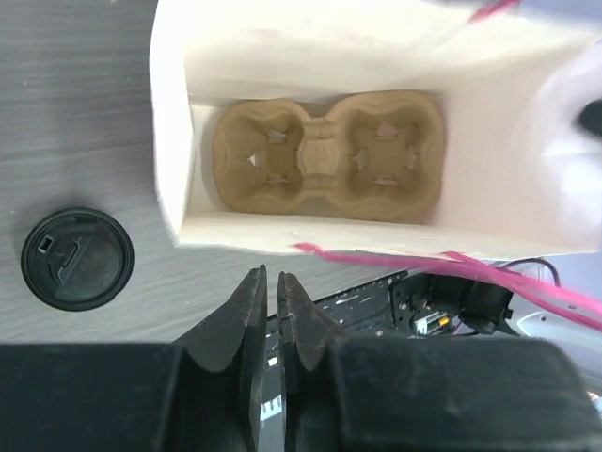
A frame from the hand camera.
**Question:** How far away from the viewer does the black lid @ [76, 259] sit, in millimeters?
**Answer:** 370 millimeters.

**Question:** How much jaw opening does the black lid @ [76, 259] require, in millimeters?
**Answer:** 92 millimeters.

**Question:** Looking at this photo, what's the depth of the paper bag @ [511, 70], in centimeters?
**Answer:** 26.5 centimeters.

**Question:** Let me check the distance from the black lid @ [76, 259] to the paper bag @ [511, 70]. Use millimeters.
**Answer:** 378 millimeters.

